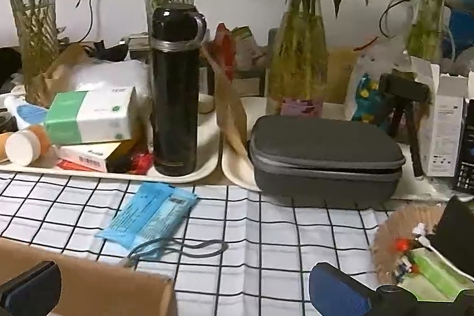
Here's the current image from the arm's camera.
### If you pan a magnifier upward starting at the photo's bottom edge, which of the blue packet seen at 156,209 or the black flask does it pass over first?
the blue packet

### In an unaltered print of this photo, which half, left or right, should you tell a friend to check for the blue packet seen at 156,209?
left

